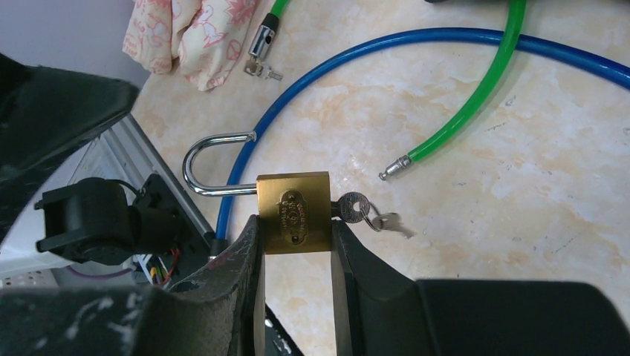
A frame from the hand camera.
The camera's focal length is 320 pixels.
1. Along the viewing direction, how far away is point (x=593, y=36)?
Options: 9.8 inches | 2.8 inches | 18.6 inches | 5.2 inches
9.8 inches
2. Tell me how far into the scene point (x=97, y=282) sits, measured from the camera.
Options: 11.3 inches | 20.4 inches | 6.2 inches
20.4 inches
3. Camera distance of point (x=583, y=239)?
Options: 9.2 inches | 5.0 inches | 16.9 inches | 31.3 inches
9.2 inches
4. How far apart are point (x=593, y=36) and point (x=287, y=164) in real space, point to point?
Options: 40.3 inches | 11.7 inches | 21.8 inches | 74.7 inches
11.7 inches
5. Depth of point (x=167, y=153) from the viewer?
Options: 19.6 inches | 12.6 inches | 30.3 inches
19.6 inches
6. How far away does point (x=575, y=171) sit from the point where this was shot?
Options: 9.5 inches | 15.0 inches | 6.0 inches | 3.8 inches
9.5 inches
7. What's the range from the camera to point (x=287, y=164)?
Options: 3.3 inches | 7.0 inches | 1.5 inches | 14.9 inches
14.9 inches
